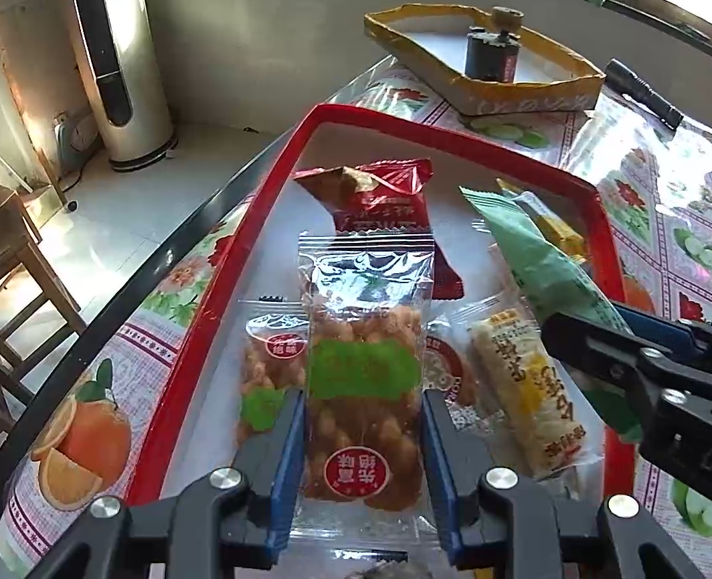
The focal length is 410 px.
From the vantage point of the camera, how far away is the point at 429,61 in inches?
14.35

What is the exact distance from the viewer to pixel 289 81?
60.89 inches

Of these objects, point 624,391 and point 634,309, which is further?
point 634,309

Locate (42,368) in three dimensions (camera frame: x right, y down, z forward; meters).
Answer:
(-1.000, 0.247, 1.018)

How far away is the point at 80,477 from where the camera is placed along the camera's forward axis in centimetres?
14.8

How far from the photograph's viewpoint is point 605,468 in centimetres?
16.0

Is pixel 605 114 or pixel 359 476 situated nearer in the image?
pixel 359 476

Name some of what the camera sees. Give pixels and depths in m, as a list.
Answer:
- black flashlight (642, 92): 0.486 m
- yellow-and-white bar (528, 397): 0.171 m
- red-rimmed white tray (301, 143): 0.239 m
- yellow cardboard box lid (528, 90): 0.328 m
- red pack (388, 203): 0.178 m

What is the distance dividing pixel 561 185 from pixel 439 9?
0.434m

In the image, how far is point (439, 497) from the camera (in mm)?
80

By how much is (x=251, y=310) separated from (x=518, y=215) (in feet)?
0.420

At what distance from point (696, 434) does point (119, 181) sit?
2051 mm

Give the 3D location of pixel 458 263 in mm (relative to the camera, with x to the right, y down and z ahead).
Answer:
(56, -14, 222)

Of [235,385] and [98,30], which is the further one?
[98,30]

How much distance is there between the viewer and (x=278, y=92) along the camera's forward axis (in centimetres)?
160.5

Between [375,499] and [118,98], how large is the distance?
74.56 inches

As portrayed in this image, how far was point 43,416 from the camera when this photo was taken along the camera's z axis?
0.200 m

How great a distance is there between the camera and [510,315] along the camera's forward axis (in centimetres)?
19.5
